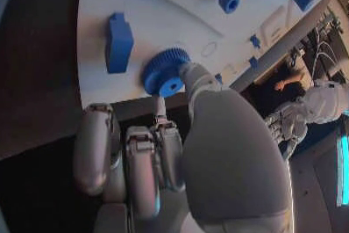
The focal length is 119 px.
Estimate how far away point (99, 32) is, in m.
0.062
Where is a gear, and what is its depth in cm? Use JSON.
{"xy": [163, 74], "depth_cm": 11.8}
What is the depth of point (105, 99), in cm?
11.9
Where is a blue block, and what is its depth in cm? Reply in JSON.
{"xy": [117, 42], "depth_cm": 5.2}
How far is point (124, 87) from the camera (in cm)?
12.3
